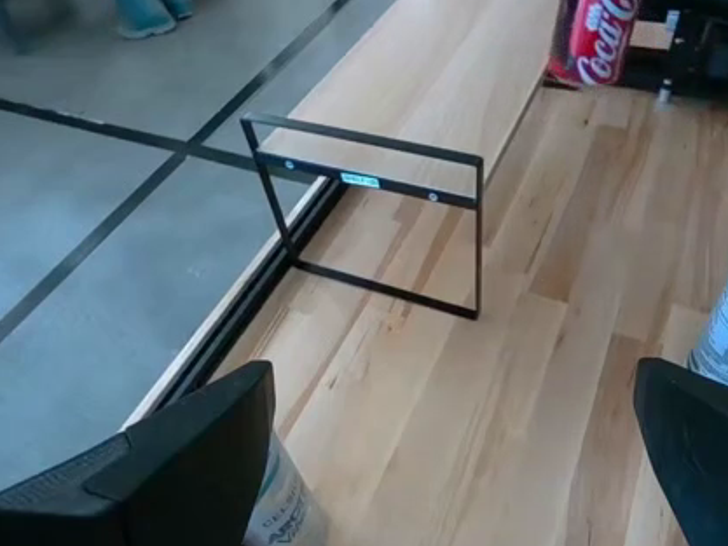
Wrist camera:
To be level with the red Coca-Cola can at pixel column 601, row 4, the gripper must still advance 407 mm.
The TCP, moving up or down in the tool frame to center on the red Coca-Cola can at pixel column 601, row 4, needs to go 118 mm up.
Lining my fingers up with the red Coca-Cola can at pixel column 601, row 4 takes a sideways move of 146 mm right.
